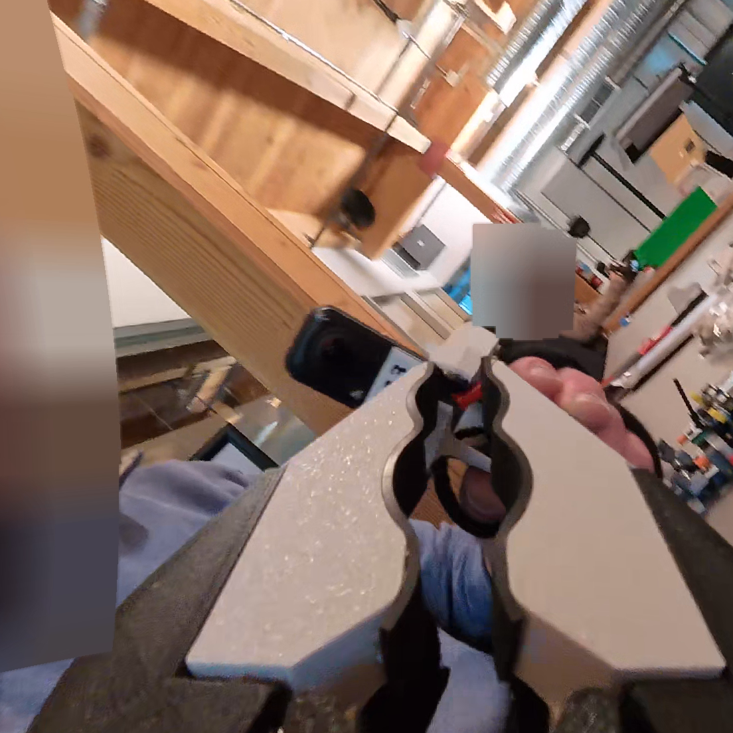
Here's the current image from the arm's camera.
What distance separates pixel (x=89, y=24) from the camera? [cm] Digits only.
220.2
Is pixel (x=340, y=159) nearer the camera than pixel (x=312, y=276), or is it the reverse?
pixel (x=312, y=276)
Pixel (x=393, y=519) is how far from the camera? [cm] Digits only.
8.2
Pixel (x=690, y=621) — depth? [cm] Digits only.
5.9
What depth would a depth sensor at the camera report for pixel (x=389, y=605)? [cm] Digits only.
6.8
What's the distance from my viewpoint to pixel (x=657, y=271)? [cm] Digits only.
176.6
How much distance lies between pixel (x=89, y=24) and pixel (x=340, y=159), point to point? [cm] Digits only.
318.7
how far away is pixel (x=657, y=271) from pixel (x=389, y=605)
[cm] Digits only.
201.6
